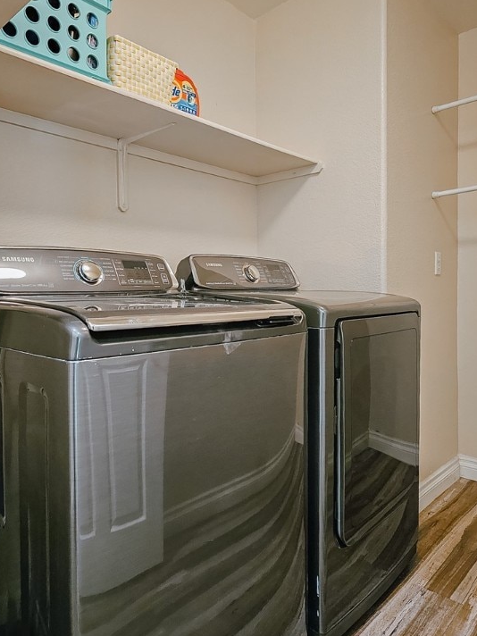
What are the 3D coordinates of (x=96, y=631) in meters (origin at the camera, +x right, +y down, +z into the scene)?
(-0.25, 0.55, 0.82)

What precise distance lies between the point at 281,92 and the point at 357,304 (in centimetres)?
130

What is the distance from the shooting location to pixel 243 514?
1.07 meters

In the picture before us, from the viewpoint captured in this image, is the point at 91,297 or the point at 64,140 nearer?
the point at 91,297

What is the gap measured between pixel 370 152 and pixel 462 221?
905 mm

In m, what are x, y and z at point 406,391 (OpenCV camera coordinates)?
(0.61, 0.27, 1.69)

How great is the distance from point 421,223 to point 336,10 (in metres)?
0.98

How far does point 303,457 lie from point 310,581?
376 mm

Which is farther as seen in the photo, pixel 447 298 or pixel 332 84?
pixel 447 298

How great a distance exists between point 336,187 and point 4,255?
1363 mm

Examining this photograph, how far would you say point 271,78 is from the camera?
225cm

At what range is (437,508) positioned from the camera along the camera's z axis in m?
2.22

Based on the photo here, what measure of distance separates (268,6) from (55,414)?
2164mm

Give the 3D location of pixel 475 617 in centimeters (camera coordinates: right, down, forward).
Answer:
(76, 96, 148)

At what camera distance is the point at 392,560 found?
1.61 m

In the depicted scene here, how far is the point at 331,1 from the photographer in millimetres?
2017

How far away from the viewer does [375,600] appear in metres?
1.53

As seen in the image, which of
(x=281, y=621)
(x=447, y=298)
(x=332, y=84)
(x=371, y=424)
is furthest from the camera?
(x=447, y=298)

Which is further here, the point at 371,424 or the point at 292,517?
the point at 371,424

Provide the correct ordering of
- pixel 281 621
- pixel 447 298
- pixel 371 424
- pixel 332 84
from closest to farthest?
pixel 281 621, pixel 371 424, pixel 332 84, pixel 447 298

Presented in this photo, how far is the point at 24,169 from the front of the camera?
1.49 m

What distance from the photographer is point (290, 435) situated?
1.21 metres

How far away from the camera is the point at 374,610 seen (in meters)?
1.53
